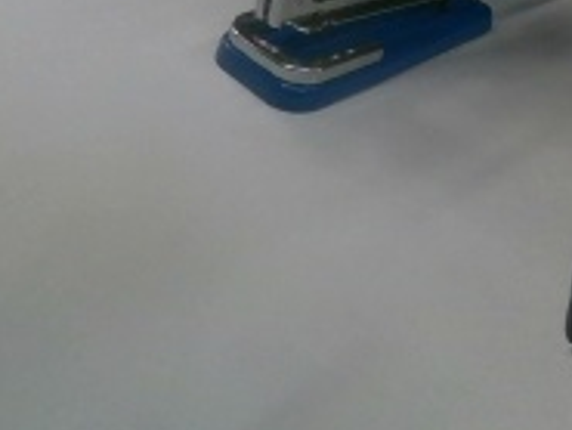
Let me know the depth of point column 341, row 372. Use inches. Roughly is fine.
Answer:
about 7in
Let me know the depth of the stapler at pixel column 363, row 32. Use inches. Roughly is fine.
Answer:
about 11in
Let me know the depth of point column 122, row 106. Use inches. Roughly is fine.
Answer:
about 10in
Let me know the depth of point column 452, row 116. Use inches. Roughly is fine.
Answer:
about 11in
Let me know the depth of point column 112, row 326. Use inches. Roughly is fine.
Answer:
about 7in
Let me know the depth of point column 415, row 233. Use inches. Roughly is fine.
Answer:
about 9in
